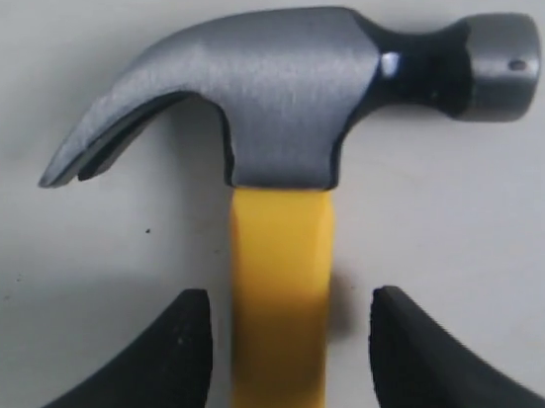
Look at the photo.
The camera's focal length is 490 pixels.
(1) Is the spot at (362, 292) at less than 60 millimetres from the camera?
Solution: no
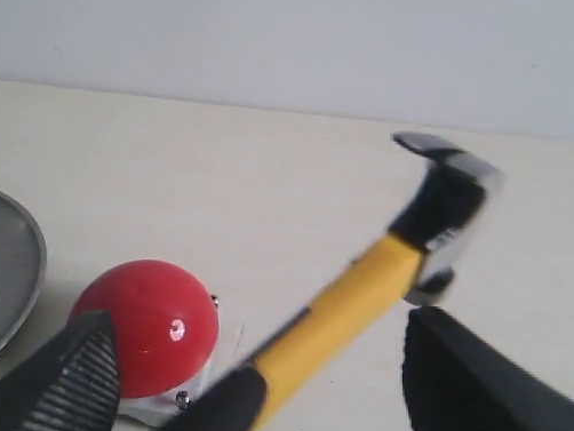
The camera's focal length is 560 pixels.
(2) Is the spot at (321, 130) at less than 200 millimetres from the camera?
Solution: no
